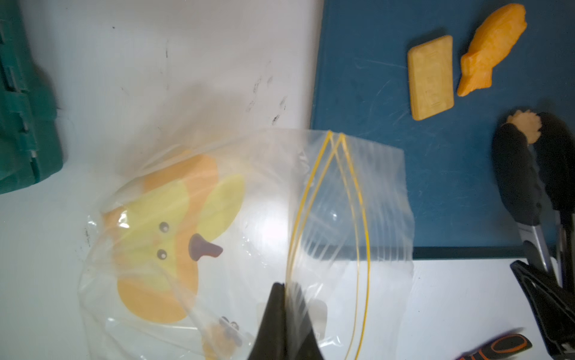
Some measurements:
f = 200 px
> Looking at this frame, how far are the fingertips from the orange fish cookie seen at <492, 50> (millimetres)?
234 millimetres
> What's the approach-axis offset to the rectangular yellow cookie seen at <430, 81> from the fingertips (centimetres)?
12.5 centimetres
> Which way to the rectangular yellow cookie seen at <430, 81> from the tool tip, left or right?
Right
